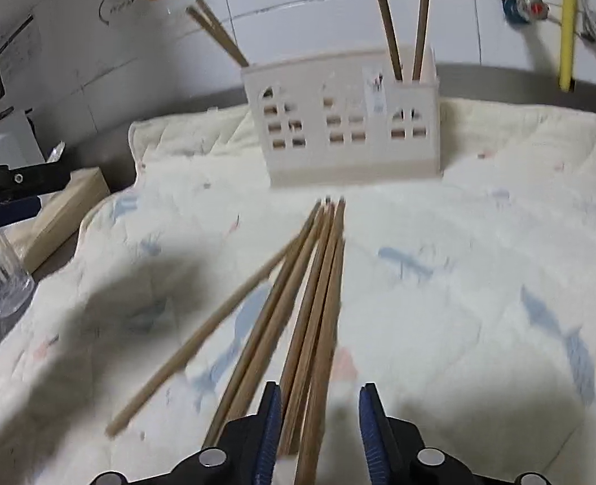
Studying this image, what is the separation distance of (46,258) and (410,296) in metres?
0.529

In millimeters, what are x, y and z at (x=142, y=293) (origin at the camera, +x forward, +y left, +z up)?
(280, 137, -40)

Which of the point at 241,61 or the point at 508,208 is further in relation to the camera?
the point at 241,61

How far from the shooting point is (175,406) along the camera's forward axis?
17.6cm

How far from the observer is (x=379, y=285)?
0.745 feet

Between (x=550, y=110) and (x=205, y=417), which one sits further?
(x=550, y=110)

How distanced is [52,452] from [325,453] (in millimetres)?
184

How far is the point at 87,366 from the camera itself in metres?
0.218

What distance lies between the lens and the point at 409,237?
0.266m

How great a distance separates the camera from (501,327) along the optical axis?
17.5 centimetres

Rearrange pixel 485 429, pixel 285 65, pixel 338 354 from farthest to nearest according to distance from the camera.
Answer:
1. pixel 285 65
2. pixel 338 354
3. pixel 485 429

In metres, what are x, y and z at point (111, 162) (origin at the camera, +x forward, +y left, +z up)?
(0.585, 0.352, 0.166)

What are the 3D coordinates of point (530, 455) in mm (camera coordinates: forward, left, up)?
(109, -107, -92)

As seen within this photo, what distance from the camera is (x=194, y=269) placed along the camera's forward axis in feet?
0.965

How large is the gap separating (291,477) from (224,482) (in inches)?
3.26

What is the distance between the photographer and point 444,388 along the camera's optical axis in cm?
15.3

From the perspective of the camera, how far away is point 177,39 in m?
0.457

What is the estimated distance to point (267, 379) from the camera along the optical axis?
0.180 metres

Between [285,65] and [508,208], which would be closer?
[508,208]

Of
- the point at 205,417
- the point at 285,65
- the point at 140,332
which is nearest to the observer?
the point at 205,417

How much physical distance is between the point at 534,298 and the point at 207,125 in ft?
1.496

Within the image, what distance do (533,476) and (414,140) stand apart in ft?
1.066

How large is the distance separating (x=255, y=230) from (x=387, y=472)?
0.274 m
